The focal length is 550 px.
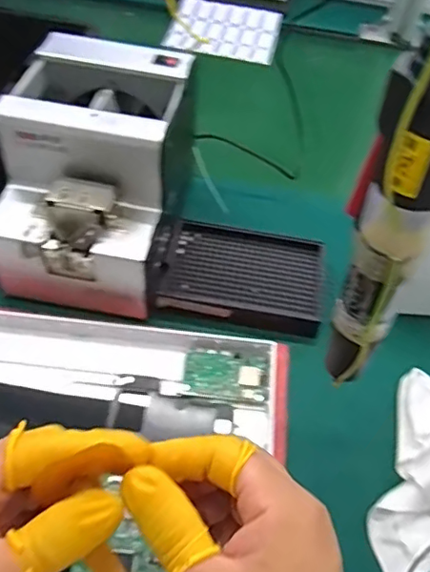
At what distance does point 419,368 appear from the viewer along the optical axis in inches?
17.52

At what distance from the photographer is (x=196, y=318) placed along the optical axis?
464 millimetres

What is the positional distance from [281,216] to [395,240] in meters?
0.278

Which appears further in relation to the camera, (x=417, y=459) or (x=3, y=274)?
(x=3, y=274)

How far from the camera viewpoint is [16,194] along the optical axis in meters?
0.436

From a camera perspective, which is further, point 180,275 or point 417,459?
point 180,275

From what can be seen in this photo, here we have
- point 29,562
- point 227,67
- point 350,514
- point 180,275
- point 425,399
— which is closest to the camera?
point 29,562

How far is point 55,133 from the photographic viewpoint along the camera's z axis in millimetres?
394

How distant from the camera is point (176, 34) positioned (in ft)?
2.540

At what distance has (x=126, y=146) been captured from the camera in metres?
0.394

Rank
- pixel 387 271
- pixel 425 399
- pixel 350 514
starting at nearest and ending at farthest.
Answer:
1. pixel 387 271
2. pixel 350 514
3. pixel 425 399

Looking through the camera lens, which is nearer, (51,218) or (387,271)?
(387,271)

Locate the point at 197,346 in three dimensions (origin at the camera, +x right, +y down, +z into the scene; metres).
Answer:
(-0.013, 0.047, 0.438)

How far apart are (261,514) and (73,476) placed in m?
0.081

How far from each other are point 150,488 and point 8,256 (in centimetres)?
24.9

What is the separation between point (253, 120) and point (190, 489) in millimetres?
622

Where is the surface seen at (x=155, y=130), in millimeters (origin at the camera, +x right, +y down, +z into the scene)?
(-42, -111, 389)

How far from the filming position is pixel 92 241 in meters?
0.406

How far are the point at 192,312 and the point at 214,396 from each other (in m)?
0.081

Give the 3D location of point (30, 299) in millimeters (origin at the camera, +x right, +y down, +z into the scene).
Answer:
(-152, 11, 463)

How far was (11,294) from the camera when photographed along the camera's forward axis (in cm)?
46.2

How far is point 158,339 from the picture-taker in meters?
0.440

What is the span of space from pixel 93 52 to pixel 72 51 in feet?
0.055
